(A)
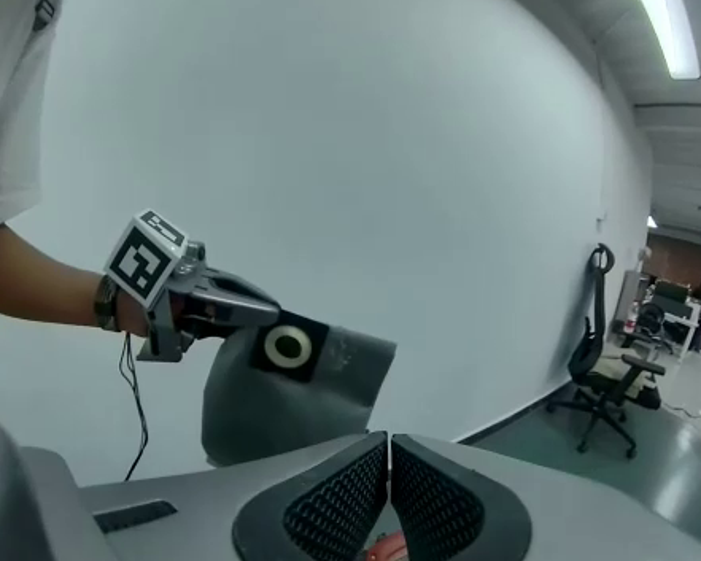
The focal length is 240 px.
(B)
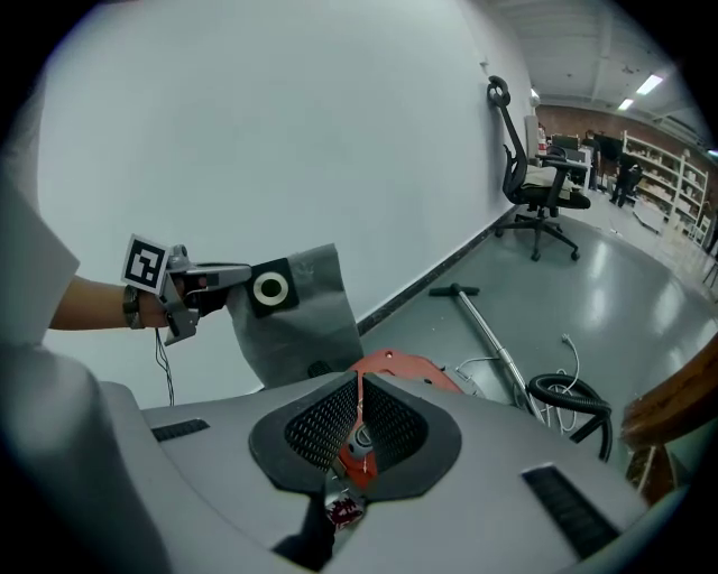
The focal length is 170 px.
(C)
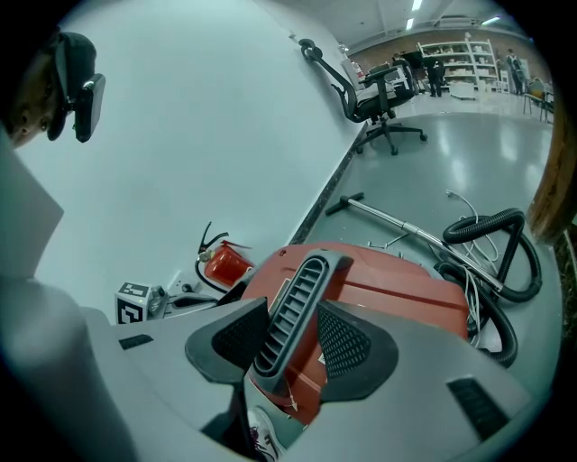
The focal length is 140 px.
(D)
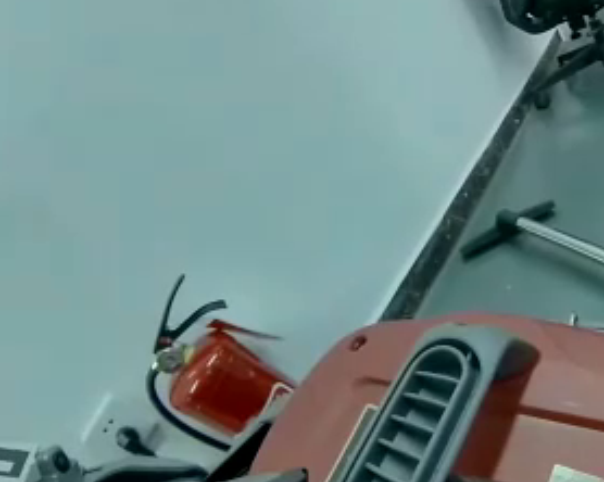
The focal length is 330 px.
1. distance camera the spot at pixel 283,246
0.607 m
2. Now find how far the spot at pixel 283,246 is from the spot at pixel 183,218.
0.179 m
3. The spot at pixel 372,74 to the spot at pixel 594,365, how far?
0.793 m
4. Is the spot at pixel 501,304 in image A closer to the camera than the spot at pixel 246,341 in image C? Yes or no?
No
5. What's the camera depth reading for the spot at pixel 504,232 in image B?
1.134 m
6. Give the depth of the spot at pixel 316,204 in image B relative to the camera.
0.481 m
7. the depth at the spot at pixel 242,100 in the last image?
0.590 m
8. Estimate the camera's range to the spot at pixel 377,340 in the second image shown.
0.780 m
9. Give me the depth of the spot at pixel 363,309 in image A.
0.646 m
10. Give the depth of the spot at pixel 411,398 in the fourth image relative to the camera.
0.095 m
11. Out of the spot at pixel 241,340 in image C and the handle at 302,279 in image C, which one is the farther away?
The handle at 302,279 in image C
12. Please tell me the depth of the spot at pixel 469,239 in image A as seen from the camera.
0.707 m
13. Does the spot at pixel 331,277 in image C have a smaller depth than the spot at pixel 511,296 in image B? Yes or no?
Yes
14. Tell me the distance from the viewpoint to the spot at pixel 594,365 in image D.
0.086 m
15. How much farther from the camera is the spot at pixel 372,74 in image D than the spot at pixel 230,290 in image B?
0.500 m
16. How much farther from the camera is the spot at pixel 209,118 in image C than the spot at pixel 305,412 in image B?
0.338 m
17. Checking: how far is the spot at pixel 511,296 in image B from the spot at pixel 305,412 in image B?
1.035 m
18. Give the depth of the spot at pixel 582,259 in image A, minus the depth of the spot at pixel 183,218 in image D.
0.443 m
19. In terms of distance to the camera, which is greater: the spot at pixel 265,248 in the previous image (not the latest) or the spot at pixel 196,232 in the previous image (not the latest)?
The spot at pixel 265,248 in the previous image (not the latest)
